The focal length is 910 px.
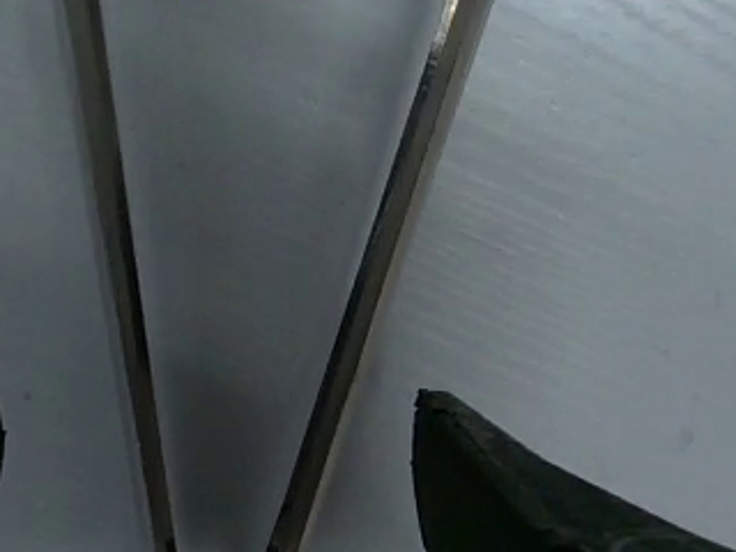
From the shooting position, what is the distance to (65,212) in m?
0.158

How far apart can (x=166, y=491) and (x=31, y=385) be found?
3.5 cm

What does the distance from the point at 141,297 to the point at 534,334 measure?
0.073m

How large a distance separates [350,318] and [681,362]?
0.062 m

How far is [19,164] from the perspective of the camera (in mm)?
155

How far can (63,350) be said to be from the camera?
167mm

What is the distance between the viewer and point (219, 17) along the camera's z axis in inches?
5.86

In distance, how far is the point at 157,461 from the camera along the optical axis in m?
0.176

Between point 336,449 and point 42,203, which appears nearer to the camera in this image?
point 42,203

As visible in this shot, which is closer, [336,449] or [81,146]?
[81,146]

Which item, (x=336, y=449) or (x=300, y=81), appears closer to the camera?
(x=300, y=81)

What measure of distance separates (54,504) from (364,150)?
96mm

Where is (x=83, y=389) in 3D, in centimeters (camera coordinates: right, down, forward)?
(-5.5, 2.2, 17.0)

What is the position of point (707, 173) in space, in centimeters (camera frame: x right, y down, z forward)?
(5.7, -1.7, 16.5)

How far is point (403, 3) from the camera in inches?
5.93

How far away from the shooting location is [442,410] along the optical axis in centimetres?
13.5

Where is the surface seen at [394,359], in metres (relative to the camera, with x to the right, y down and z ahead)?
(0.005, 0.016, 0.174)

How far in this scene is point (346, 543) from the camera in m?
0.188

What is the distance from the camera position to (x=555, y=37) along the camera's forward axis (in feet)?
0.507

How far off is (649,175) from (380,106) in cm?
4.8

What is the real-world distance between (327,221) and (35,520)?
0.088 m
